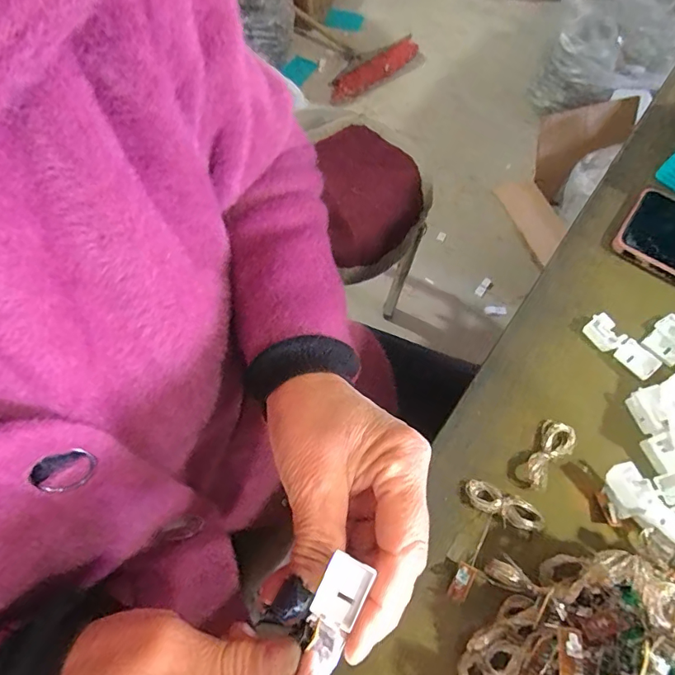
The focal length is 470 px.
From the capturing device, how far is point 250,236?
11.90 inches

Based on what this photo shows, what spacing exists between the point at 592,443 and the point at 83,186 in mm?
341

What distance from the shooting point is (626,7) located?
125.9cm

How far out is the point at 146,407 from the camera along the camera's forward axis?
260 mm

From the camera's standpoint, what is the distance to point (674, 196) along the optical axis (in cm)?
41.3

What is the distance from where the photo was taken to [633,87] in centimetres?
126.0

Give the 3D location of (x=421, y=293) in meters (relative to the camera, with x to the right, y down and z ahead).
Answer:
(0.213, -0.113, 1.187)

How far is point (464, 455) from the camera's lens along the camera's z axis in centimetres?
32.2

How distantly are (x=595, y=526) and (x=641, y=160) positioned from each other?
13.55 inches

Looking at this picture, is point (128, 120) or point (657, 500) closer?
point (128, 120)

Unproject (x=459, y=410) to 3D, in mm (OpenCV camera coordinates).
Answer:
(87, 52, 332)

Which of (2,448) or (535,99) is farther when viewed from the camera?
(535,99)

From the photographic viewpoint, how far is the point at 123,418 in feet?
0.835

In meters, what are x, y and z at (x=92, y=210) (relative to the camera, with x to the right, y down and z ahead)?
(-0.099, -0.051, 0.188)

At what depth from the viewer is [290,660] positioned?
0.193 m

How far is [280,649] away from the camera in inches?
7.72

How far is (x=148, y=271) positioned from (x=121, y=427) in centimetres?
9.6

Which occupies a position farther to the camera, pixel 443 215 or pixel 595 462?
pixel 443 215

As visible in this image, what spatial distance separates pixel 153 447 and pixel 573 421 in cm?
28.4

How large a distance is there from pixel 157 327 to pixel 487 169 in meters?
1.324

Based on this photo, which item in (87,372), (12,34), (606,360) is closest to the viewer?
(12,34)

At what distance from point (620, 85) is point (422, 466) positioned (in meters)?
1.484

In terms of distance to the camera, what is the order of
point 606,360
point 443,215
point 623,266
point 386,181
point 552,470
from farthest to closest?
point 443,215 → point 386,181 → point 623,266 → point 606,360 → point 552,470
